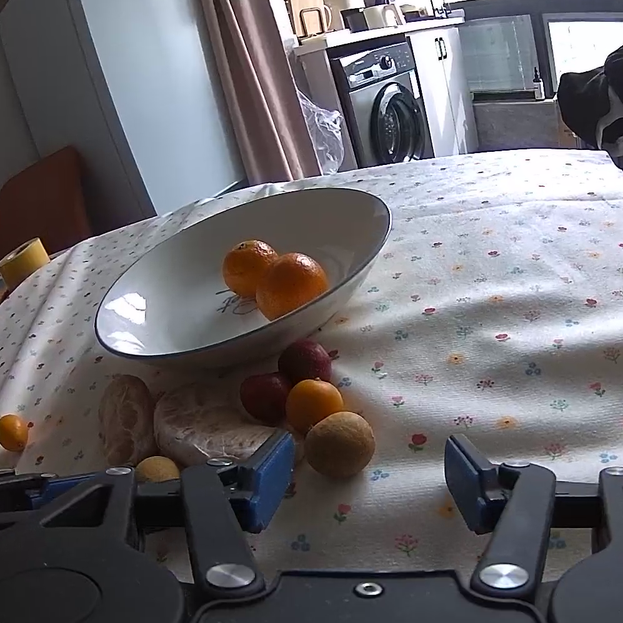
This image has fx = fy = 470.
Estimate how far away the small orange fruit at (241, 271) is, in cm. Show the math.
Physical size ≈ 3.7 cm
Edges: (231, 289), (260, 241)
Size in pixels = √((260 - 231)² + (289 - 241)²) = 56 px
Distance = focal length · physical size / size in pixels = 470 · 3.7 / 56 = 31.1 cm
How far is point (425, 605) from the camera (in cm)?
5.2
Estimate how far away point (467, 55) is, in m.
2.446
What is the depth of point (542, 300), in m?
0.237
